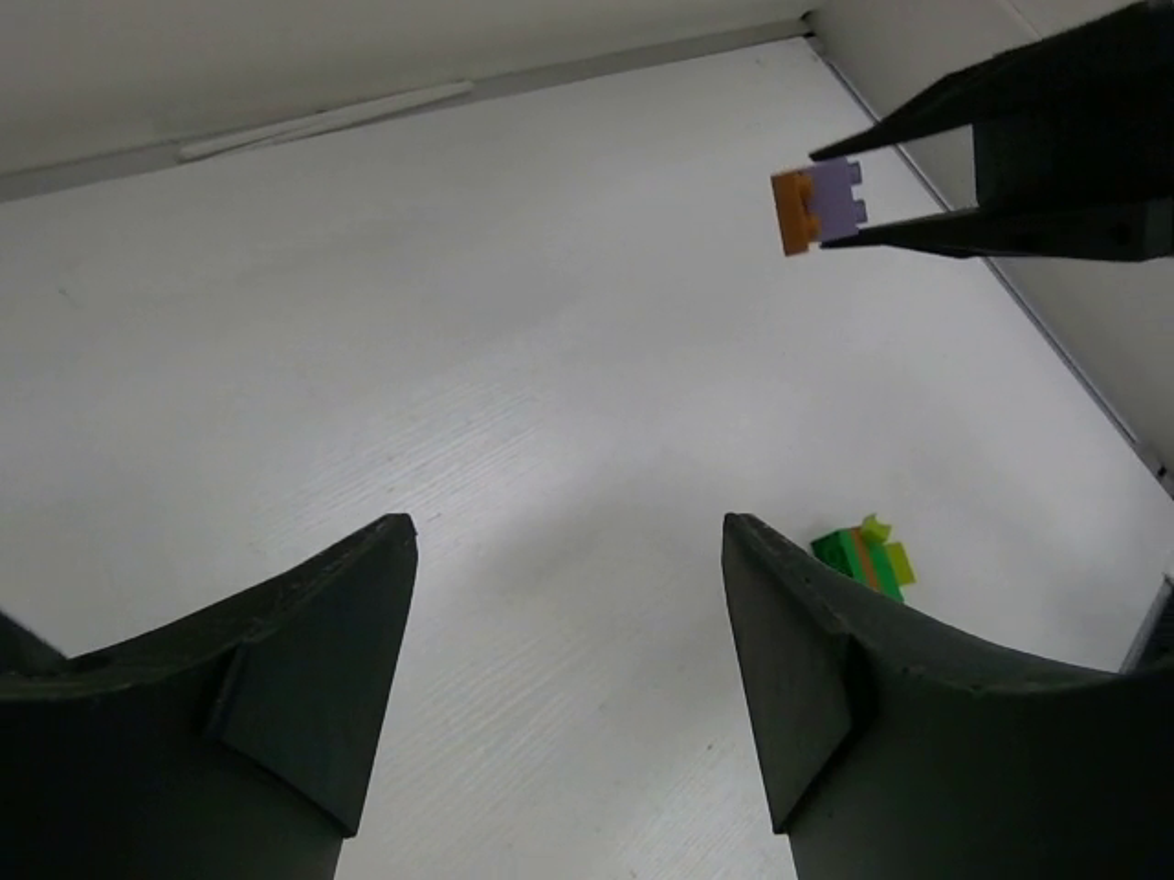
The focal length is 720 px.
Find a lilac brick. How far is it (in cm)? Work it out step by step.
Position in the image: (841, 211)
Opposite edges: (831, 161), (841, 238)
Apparent size = sqrt((841 - 831)**2 + (238 - 161)**2) = 78 px
Physical size ~ 3.2 cm
Distance from the camera = focal length * physical size / apparent size = 720 * 3.2 / 78 = 29.5 cm
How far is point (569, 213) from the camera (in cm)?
56.3
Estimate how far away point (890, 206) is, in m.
0.766
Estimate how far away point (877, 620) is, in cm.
8.7
